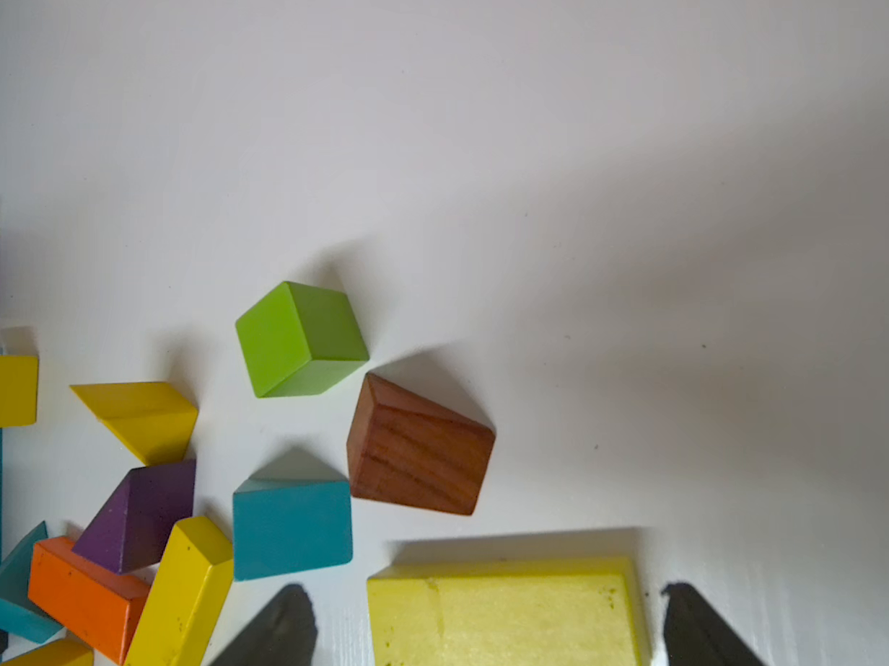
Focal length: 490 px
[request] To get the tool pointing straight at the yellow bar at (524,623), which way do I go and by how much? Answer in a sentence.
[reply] Move the gripper 13 mm right and 46 mm down.
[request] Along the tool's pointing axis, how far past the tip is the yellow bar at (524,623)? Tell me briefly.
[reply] Roughly 31 mm ahead of the tips.
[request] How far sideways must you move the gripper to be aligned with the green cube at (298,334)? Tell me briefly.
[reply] About 62 mm left, I think.
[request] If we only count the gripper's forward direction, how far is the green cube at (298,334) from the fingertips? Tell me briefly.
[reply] 85 mm along the approach axis.
